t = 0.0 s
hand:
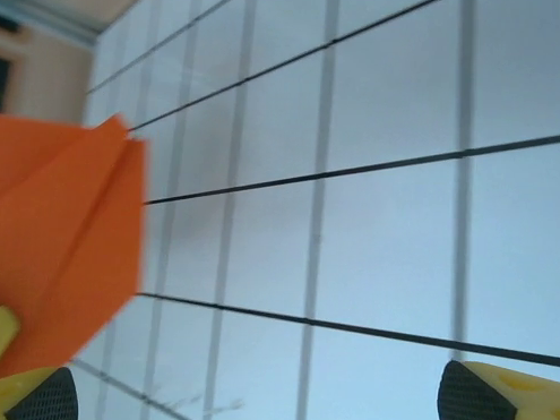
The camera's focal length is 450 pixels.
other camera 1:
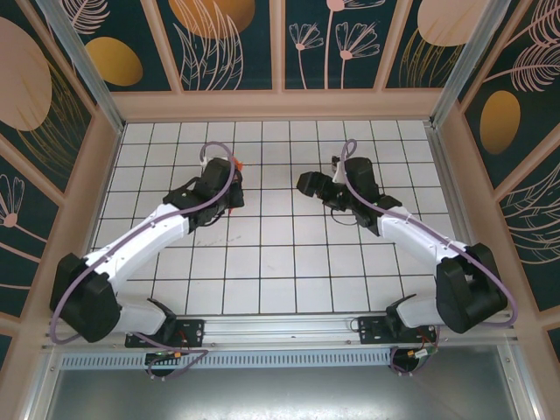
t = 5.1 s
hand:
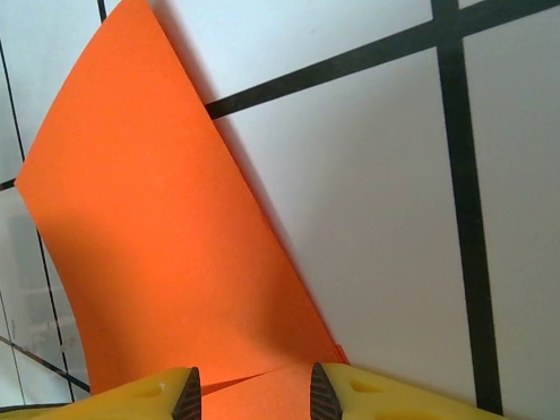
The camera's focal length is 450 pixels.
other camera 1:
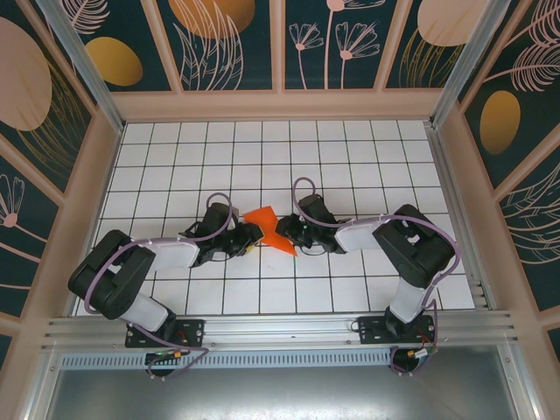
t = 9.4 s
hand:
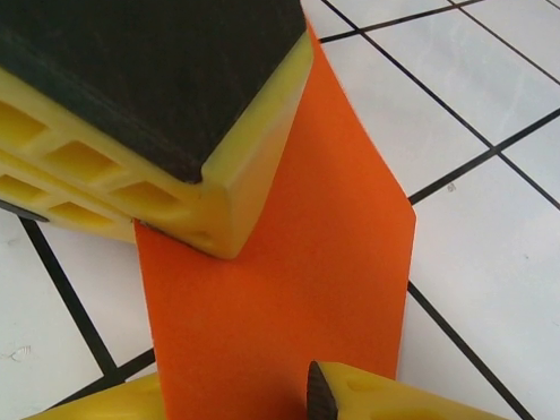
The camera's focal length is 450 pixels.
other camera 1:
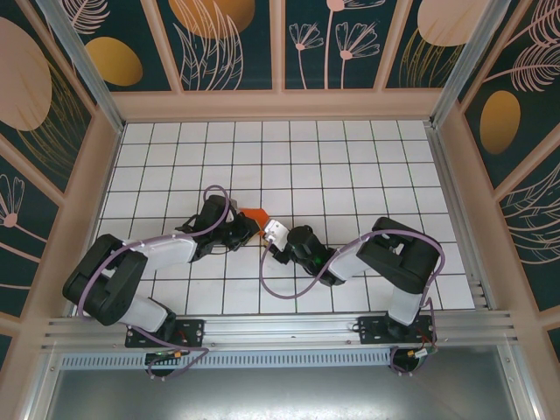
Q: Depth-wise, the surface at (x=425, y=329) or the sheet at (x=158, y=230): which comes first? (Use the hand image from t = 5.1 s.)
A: surface at (x=425, y=329)
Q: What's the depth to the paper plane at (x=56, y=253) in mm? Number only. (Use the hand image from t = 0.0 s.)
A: 235
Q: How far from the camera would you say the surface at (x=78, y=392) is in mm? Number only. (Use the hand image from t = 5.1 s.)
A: 205
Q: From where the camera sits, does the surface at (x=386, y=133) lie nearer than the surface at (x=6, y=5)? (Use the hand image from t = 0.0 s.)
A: yes
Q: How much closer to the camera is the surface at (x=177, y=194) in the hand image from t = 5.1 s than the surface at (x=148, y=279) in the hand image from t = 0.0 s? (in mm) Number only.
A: 345
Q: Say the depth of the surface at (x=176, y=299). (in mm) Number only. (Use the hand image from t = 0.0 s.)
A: 416
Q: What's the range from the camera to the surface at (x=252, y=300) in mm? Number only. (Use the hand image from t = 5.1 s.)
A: 104
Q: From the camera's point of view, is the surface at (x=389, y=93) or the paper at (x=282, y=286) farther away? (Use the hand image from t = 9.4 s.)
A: surface at (x=389, y=93)
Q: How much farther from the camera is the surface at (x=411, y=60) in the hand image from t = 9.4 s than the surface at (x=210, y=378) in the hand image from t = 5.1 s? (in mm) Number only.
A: 138
